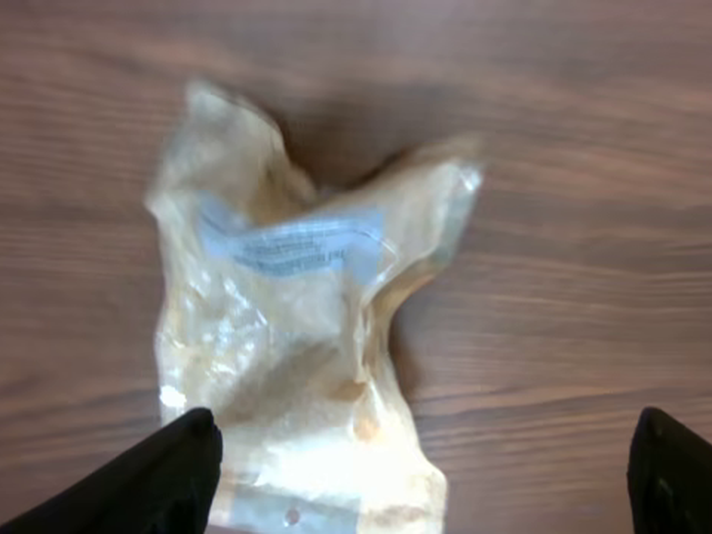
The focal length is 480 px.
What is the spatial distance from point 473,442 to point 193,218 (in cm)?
20.3

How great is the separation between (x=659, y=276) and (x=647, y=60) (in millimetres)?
114

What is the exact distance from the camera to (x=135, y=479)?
71 mm

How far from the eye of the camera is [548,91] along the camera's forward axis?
21.8 centimetres

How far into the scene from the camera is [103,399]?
0.893 ft

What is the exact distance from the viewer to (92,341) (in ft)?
0.85

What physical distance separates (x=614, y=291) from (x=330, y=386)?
163 mm

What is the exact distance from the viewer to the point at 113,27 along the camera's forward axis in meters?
0.21

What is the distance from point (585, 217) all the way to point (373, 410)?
14.5cm

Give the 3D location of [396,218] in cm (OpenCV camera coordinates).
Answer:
(1.7, -1.9, 19.3)

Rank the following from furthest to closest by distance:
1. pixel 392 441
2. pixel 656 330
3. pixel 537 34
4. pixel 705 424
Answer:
1. pixel 705 424
2. pixel 656 330
3. pixel 392 441
4. pixel 537 34

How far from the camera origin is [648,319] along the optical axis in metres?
0.26

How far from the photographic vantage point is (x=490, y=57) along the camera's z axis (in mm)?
213

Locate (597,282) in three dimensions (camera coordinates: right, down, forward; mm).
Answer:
(132, 9, 252)

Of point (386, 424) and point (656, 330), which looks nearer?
point (386, 424)

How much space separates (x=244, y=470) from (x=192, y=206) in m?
0.14

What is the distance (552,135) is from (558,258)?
64mm

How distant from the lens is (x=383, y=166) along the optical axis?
230mm

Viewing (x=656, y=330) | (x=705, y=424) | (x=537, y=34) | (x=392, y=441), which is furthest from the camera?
(x=705, y=424)

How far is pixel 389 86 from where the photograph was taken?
21.7cm

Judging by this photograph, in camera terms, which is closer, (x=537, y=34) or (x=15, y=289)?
(x=537, y=34)

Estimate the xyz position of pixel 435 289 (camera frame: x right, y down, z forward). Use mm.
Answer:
(42, 12, 252)

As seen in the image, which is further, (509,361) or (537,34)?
(509,361)
